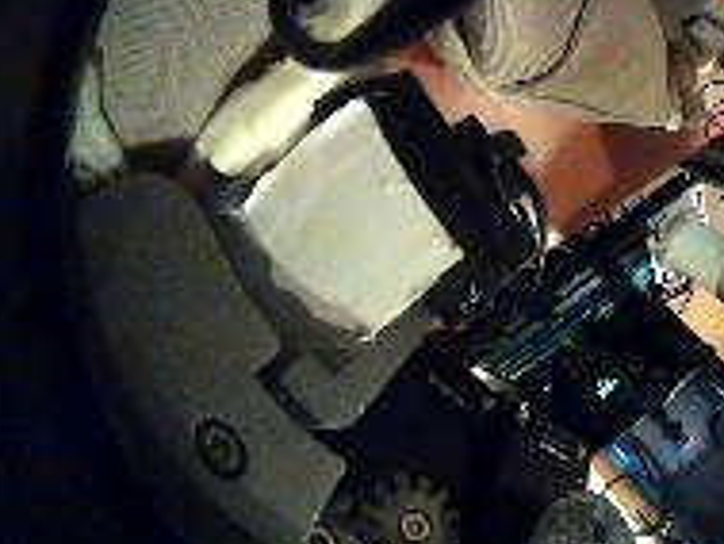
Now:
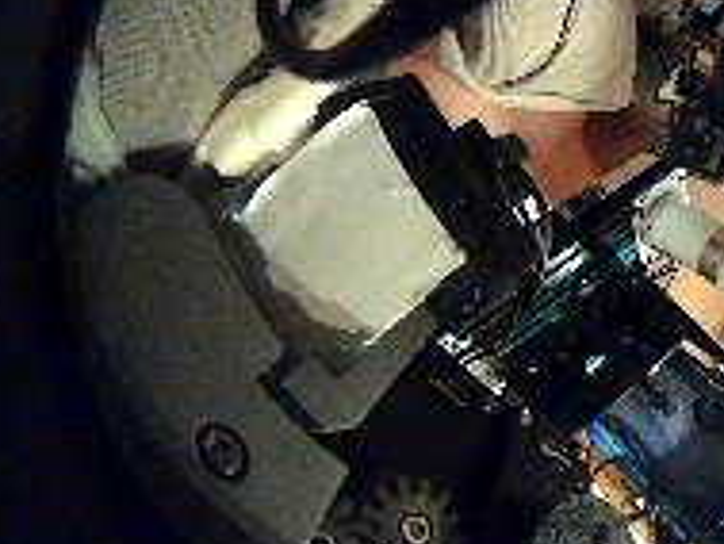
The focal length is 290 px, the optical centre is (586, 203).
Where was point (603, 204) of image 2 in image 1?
[619, 225]
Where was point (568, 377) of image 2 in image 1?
[582, 398]
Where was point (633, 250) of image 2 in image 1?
[649, 273]
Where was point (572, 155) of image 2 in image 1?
[585, 180]
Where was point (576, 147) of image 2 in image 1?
[589, 171]
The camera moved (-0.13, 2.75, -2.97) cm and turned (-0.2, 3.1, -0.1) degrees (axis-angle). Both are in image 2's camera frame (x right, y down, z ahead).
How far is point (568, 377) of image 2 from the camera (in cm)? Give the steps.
In image 1: (582, 398)
Lens distortion: too large to triangulate
Depth ~ 49.8 cm
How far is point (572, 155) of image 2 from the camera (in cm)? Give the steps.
In image 1: (585, 180)
Lens distortion: small
Corrected for the turn = (585, 180) rotated by (0.2, -3.1, 0.1) degrees = (569, 179)
Parallax in y = 179 - 155 = 24 px
Pixels from centre = 179 - 203 = -24 px
Depth = (focal length * move down - pixels from centre * move ahead) / parallax = (290 * 2.75 - (-24) * (-2.97)) / 24 = (797.5 - 71.28) / 24 = 726.22 / 24 = 30.3 cm
